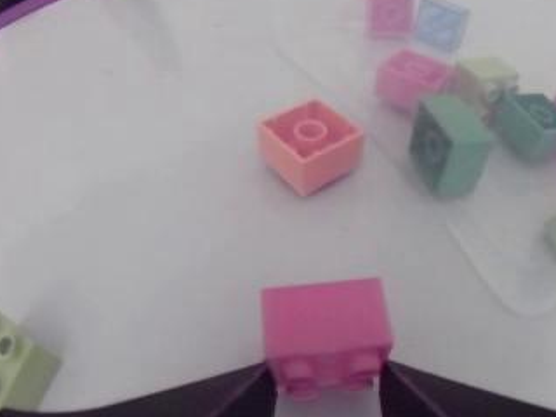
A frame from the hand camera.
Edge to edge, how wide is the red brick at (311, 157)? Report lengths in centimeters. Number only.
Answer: 3.7
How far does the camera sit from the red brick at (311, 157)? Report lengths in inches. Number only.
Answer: 5.6
